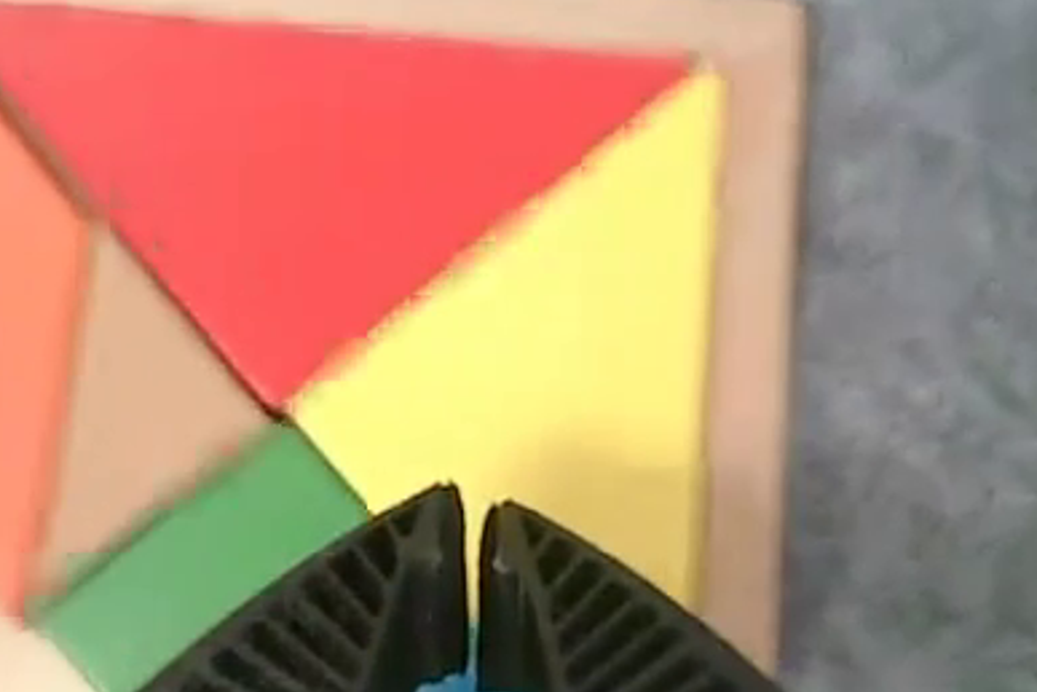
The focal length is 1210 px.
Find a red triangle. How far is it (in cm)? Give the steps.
Position in the image: (298, 175)
Endpoints: (281, 404), (312, 30)
Apparent span = sqrt((312 - 281)**2 + (404 - 30)**2) = 375 px
Physical span ~ 4.8 cm
Distance = focal length * physical span / apparent span = 1210 * 4.8 / 375 = 15.5 cm
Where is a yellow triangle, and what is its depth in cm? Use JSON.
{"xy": [534, 379], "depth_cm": 14.9}
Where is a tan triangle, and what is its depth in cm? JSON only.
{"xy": [159, 411], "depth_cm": 14.8}
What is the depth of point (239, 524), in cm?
14.5
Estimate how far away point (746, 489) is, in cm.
14.9
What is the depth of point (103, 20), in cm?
15.6
